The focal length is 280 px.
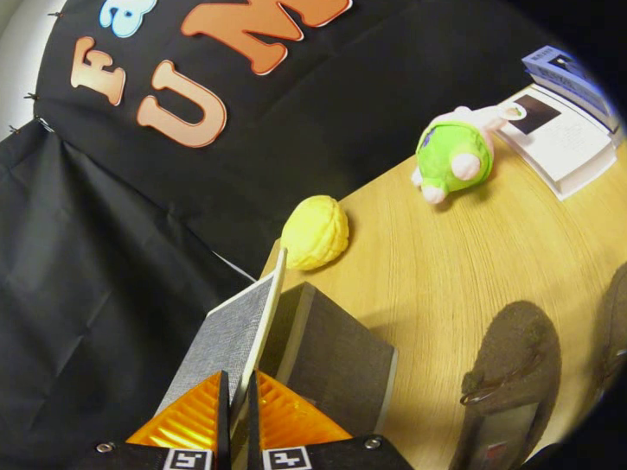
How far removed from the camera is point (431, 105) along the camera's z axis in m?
0.60

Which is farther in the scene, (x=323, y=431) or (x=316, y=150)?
(x=316, y=150)

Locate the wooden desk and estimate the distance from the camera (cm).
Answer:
(457, 261), 34.6 cm

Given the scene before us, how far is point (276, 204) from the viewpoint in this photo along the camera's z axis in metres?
0.96

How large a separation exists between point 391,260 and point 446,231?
0.11 metres

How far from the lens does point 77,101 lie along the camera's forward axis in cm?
76.1

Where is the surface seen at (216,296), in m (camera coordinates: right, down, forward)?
(-0.372, 0.279, 1.038)

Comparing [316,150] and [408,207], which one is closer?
[408,207]

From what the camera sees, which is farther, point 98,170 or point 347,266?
point 98,170

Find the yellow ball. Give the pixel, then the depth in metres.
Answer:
[315, 231], 0.537 metres

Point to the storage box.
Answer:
(335, 356)

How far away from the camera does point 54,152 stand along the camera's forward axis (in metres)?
0.86

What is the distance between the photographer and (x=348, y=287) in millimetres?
489

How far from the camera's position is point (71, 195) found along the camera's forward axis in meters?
0.82

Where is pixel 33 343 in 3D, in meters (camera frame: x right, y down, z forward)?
(-0.878, 0.403, 0.508)

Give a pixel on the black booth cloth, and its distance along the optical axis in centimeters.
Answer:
[41, 295], 60.9 centimeters

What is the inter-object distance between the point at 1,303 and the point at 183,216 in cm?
86.8

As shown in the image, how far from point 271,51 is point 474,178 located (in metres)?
0.59

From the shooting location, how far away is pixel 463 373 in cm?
22.2

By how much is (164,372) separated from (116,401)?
219 millimetres

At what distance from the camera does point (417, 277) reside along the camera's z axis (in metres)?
0.38
